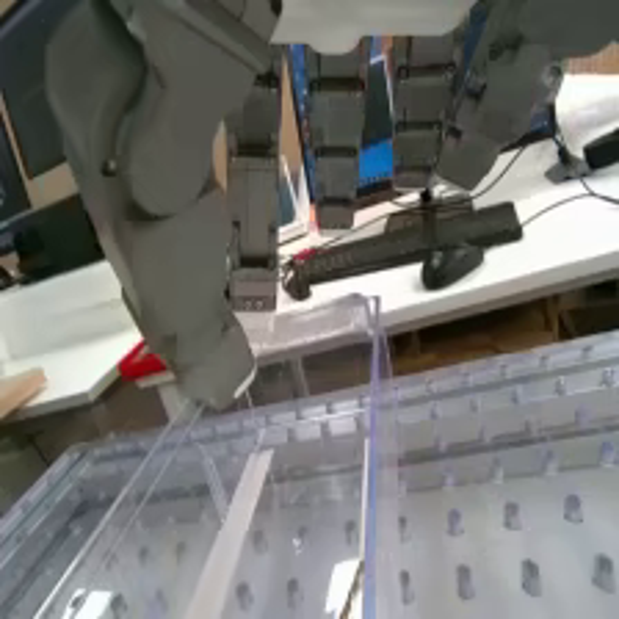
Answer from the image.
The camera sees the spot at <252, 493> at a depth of 8.8 inches.
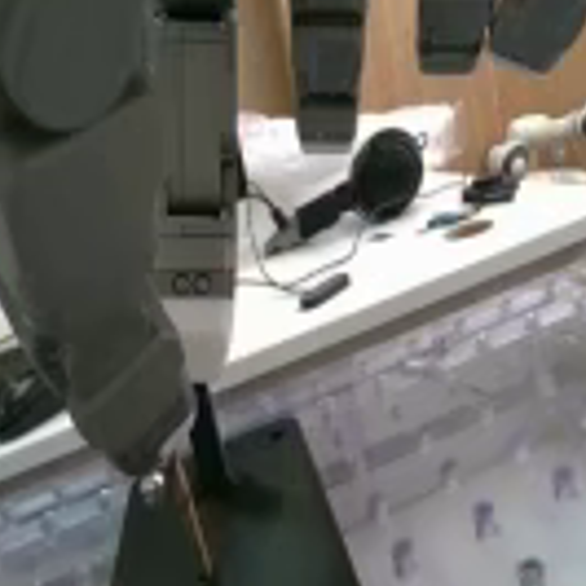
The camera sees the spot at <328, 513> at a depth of 7.1 inches.
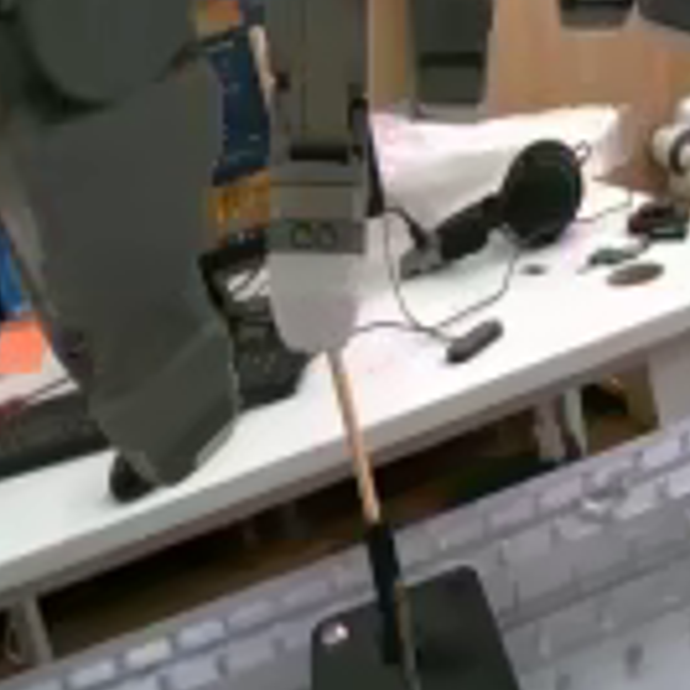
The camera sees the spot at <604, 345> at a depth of 24.7 inches.
